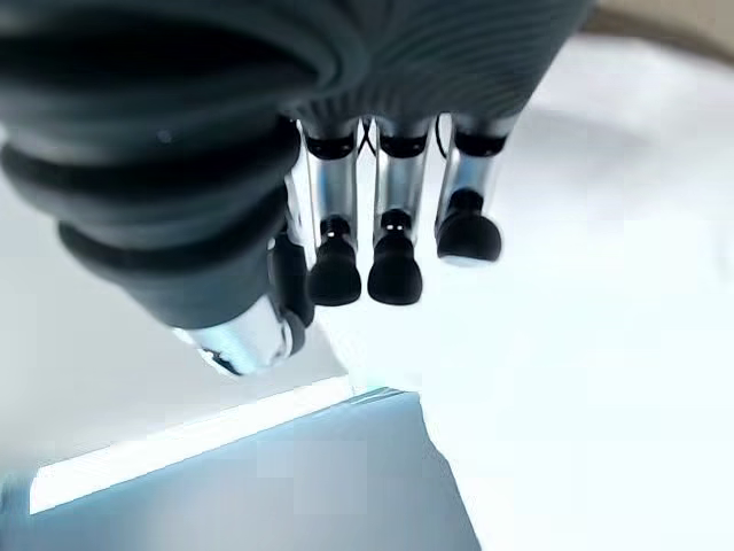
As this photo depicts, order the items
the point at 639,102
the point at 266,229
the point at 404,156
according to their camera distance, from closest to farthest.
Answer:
1. the point at 266,229
2. the point at 404,156
3. the point at 639,102

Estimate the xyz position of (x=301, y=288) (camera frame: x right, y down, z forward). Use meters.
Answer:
(-0.019, -0.002, 0.138)

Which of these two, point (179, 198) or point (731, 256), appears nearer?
point (179, 198)

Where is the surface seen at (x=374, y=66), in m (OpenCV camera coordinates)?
(0.004, -0.039, 0.063)

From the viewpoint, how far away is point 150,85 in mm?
43

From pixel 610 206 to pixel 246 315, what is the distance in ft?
0.858

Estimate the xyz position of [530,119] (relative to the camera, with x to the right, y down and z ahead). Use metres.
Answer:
(0.114, -0.109, 0.229)

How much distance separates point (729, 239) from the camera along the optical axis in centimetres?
21.8

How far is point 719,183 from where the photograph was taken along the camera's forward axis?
0.668ft

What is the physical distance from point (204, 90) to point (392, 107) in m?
0.044

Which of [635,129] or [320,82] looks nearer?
[320,82]

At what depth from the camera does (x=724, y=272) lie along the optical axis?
0.231 m

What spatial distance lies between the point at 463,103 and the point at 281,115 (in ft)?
0.135

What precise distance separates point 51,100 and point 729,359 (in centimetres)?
37.8

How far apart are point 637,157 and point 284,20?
253mm

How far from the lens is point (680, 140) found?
20.1 centimetres

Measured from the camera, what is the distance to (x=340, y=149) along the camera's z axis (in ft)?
0.368

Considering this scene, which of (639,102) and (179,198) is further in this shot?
(639,102)

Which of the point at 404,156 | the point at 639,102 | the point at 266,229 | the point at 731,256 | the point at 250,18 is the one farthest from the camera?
the point at 731,256

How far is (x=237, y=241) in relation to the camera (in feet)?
0.207

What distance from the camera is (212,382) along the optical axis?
1383mm

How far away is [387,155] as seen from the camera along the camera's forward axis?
0.118 m

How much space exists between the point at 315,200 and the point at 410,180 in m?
0.033
